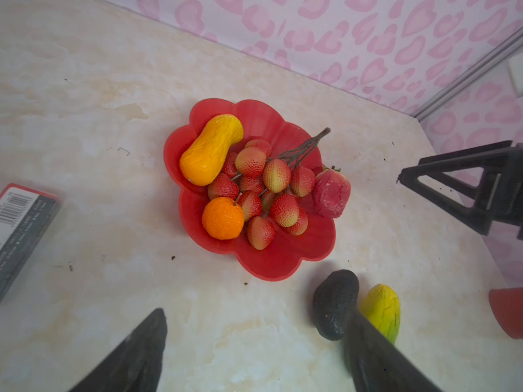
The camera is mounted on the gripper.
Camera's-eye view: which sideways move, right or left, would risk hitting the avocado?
right
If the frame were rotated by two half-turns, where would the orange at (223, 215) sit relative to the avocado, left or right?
left
